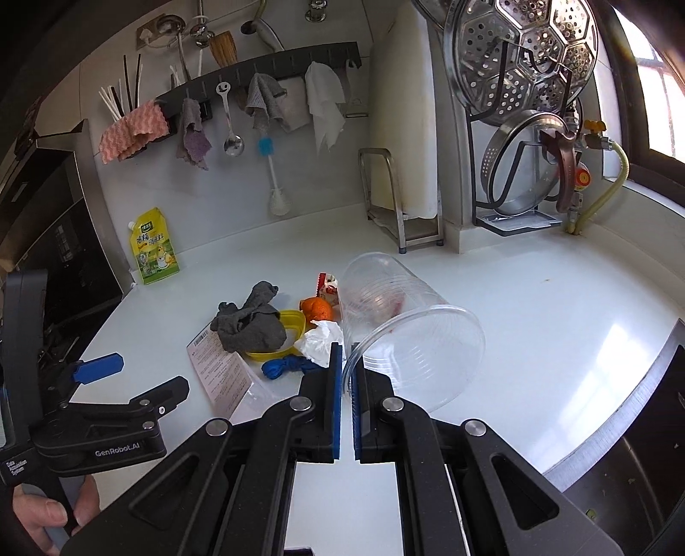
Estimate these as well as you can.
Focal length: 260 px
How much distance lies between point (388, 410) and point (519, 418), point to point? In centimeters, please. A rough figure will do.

16

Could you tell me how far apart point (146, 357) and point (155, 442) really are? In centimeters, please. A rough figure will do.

28

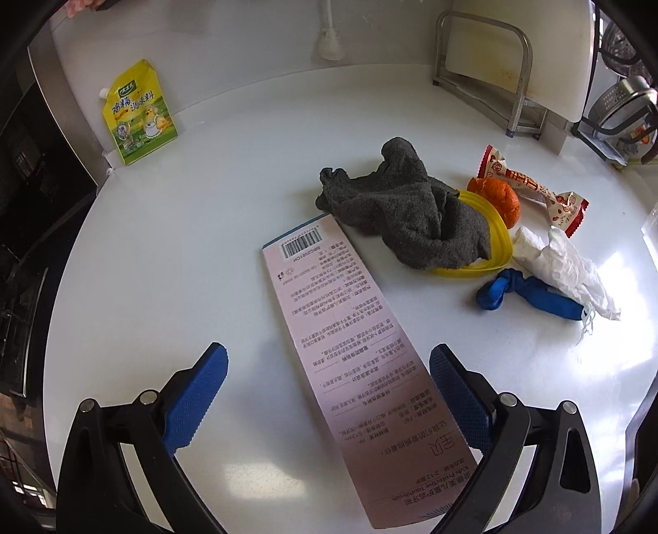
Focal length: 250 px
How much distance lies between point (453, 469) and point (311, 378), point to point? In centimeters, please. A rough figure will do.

9

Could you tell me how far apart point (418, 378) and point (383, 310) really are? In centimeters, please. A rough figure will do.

4

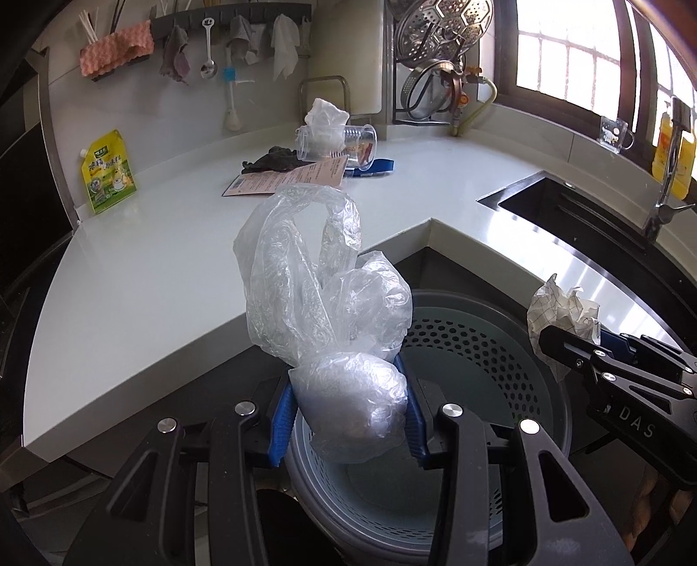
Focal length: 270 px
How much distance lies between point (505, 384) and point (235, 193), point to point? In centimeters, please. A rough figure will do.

43

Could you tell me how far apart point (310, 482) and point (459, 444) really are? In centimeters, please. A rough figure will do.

14

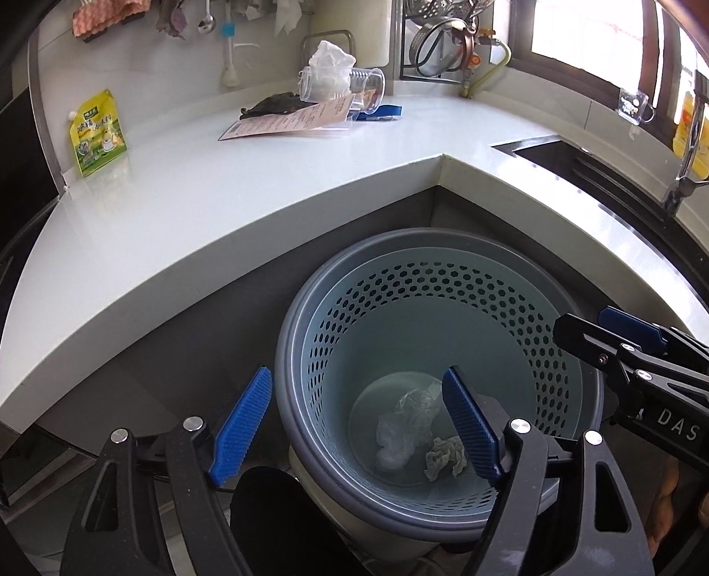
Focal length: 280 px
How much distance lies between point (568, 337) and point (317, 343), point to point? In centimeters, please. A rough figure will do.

19

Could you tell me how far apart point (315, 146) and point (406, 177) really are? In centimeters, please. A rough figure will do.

10

